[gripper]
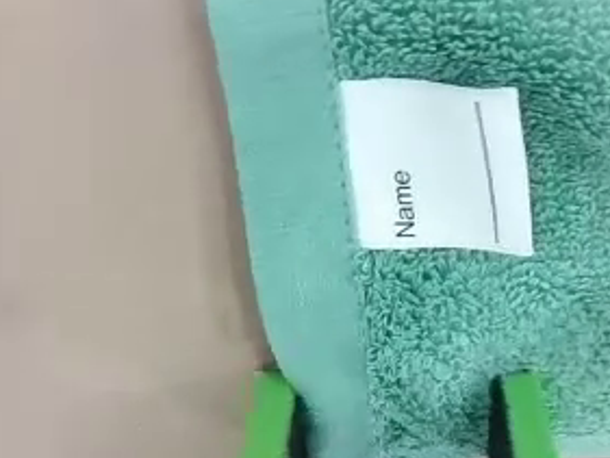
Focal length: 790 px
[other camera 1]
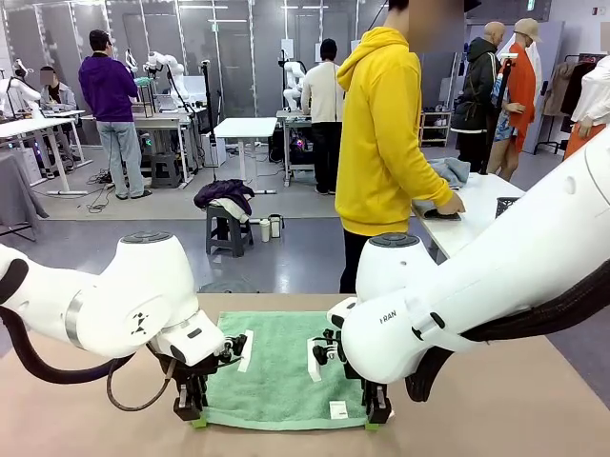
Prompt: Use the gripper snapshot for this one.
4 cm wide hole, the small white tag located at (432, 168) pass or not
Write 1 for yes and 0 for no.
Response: 1

